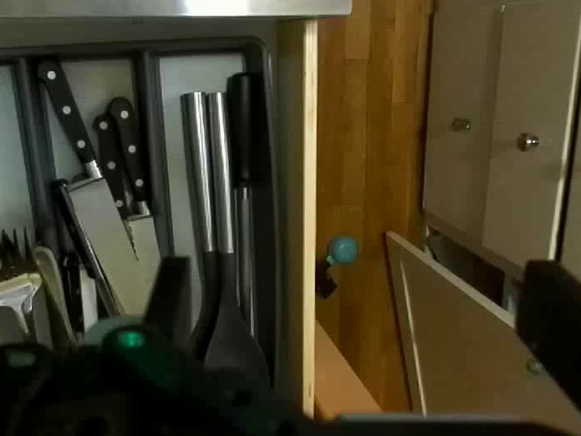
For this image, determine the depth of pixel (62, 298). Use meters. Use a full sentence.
The range from the camera to pixel (62, 298) is 0.603 meters.
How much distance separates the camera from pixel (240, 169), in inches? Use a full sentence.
Pixel (240, 169) is at a depth of 23.7 inches.
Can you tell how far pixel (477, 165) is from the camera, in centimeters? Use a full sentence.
The estimated depth of pixel (477, 165) from the camera is 124.8 centimeters.
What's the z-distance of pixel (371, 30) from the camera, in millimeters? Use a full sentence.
From the viewpoint of this photo, pixel (371, 30) is 1379 millimeters away.
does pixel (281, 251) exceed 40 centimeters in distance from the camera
Yep
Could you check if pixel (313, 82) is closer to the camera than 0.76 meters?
Yep
